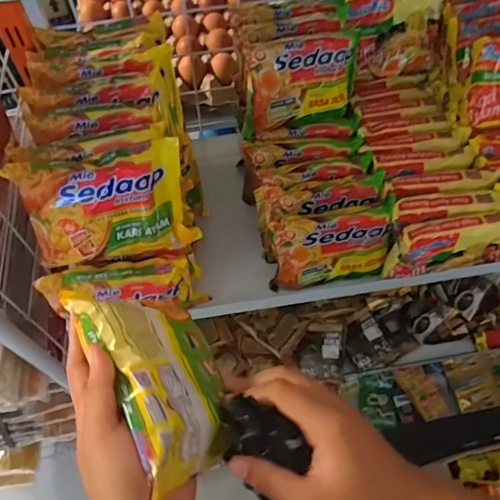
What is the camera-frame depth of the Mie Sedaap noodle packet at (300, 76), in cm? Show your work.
Edge pixels: (245, 82), (352, 82)
Physical size parallel to the image plane ≈ 12.4 cm
Size in the image = 352 − 245 = 107 px
Focal length ≈ 470 px
Distance from the camera = focal length × physical size / size in the image = 470 × 12.4 / 107 = 54.5 cm
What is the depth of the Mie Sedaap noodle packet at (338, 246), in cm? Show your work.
Edge pixels: (272, 250), (392, 233)
Physical size parallel to the image plane ≈ 13.7 cm
Size in the image = √((392 − 272)² + (250 − 233)²) = 121 px
Distance from the camera = focal length × physical size / size in the image = 470 × 13.7 / 121 = 53.2 cm
